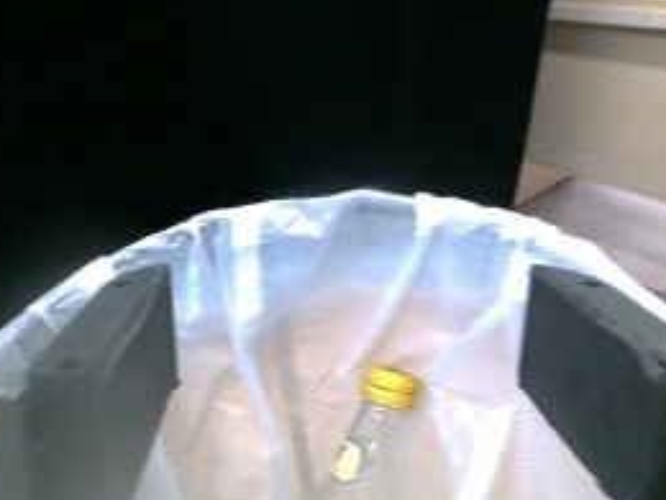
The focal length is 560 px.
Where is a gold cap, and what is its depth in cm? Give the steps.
Location: (390, 388)
Opposite edges: (366, 380), (417, 397)
Apparent size = √((417 − 366)² + (397 − 380)²) = 54 px
Actual size ≈ 2.6 cm
Depth = focal length × actual size / apparent size = 560 × 2.6 / 54 = 27.0 cm
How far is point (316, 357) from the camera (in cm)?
28.3
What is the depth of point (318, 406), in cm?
29.0
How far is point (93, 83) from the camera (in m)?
0.999
